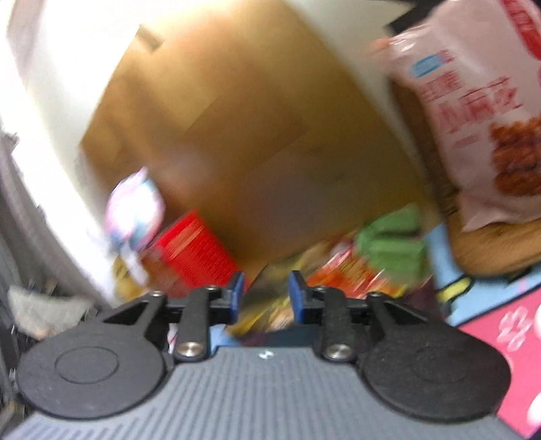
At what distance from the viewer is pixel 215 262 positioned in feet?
1.461

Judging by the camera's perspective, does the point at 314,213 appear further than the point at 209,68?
Yes

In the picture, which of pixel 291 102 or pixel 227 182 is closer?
pixel 291 102

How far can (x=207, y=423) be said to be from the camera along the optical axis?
0.034 metres

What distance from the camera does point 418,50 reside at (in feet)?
0.558

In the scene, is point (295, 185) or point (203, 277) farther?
point (203, 277)

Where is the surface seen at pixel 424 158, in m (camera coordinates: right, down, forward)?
(0.206, -0.074, 0.269)

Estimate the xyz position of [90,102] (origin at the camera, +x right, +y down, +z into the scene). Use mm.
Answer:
(-435, -288, 473)

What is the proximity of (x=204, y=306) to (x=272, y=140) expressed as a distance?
28.9cm

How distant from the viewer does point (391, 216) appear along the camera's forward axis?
0.232 metres

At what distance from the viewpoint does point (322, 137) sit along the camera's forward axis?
304 millimetres

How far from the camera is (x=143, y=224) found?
0.443 metres

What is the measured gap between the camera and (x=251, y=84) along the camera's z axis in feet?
0.986

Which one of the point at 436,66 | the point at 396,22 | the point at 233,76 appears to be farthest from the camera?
the point at 233,76

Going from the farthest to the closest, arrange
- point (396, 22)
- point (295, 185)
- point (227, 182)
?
point (227, 182) → point (295, 185) → point (396, 22)

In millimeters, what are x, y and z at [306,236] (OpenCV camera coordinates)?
(71, 32, 412)

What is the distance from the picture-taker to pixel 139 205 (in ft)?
1.451

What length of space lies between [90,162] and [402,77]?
74.2 centimetres

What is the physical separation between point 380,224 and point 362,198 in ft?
0.343

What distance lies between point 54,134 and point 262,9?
832 millimetres

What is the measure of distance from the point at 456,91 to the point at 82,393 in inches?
11.47

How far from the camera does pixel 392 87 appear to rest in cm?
24.5

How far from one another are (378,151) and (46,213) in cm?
96.0
